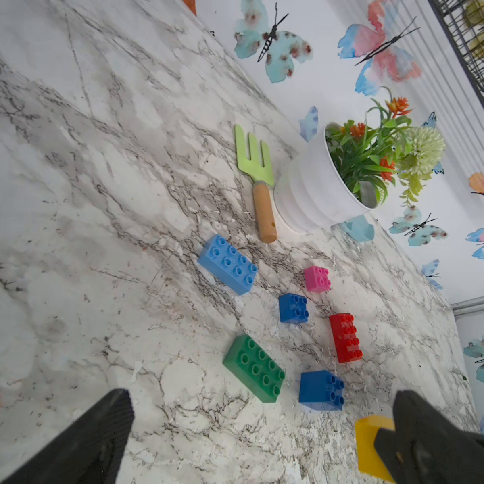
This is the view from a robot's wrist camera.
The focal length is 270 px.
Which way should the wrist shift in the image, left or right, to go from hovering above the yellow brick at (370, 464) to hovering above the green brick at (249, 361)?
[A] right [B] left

B

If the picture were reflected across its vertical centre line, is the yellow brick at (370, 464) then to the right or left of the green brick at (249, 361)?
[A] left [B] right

A

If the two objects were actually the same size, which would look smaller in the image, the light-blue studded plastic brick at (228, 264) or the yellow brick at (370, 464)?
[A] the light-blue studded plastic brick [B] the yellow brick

A

